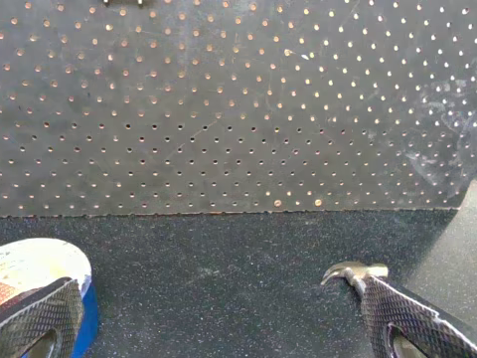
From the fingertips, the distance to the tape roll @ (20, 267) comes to two hundred twenty-six millimetres.
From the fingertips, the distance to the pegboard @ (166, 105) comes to two hundred forty-nine millimetres.
